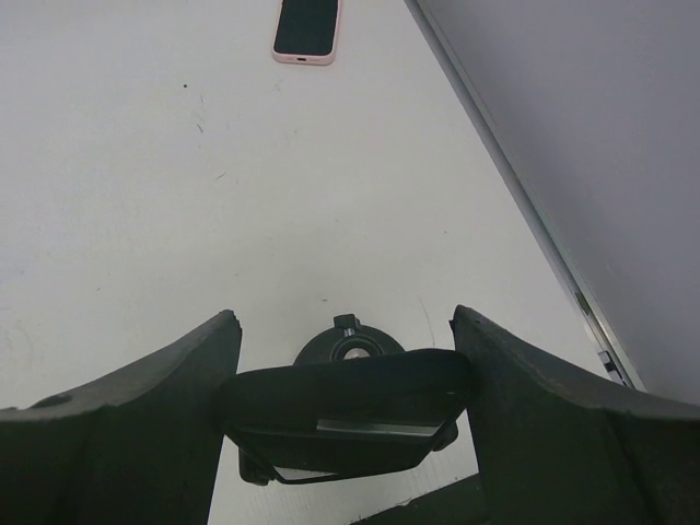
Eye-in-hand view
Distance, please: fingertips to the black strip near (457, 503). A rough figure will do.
0.27 meters
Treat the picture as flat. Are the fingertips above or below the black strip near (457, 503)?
Above
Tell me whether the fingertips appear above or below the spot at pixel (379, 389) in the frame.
Above
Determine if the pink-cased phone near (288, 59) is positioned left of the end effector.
Yes
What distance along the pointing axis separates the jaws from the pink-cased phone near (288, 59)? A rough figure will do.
0.43 meters
